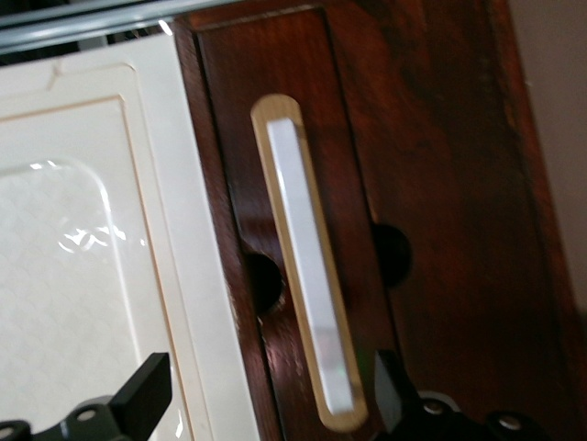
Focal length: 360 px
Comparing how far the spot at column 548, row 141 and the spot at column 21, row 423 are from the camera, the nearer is the spot at column 21, row 423.
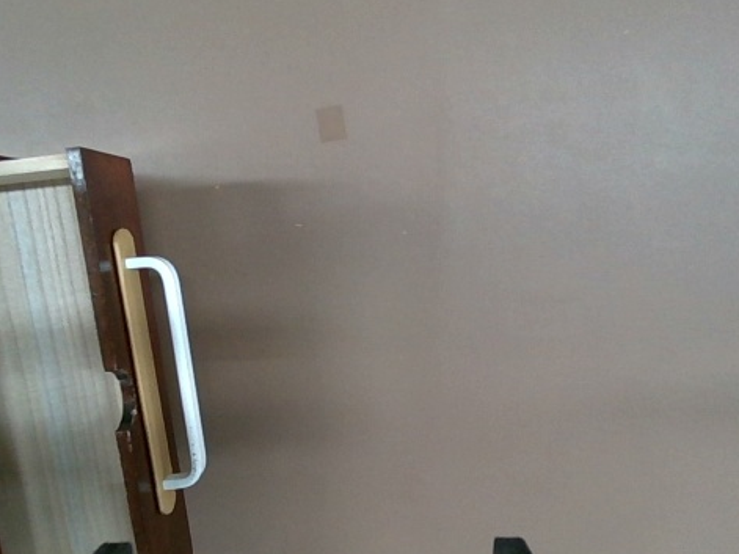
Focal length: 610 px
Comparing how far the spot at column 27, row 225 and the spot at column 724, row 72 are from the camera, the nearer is the spot at column 27, row 225.
